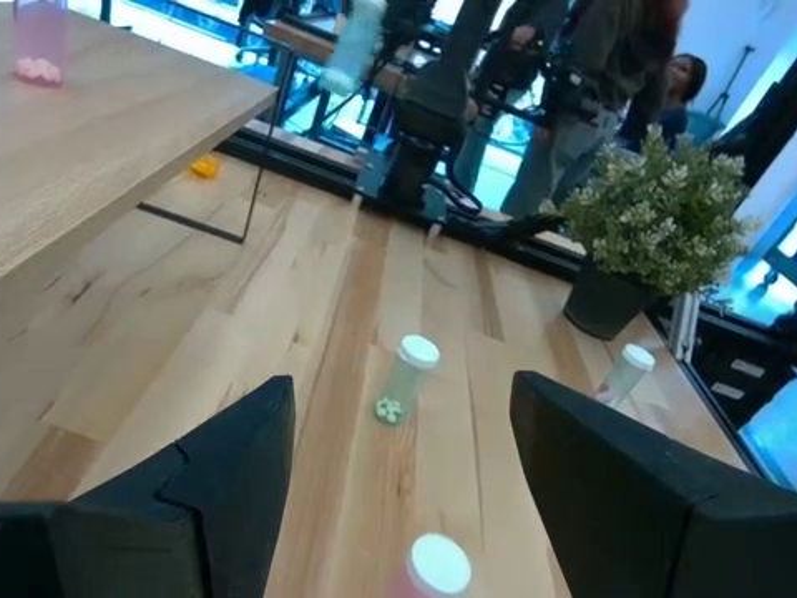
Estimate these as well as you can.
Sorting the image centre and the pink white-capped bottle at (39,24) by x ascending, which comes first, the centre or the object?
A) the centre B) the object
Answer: B)
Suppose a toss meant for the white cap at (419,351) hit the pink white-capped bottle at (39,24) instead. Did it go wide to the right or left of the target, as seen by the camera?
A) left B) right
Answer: A)
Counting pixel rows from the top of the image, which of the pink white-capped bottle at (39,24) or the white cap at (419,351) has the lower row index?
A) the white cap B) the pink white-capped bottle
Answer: B)
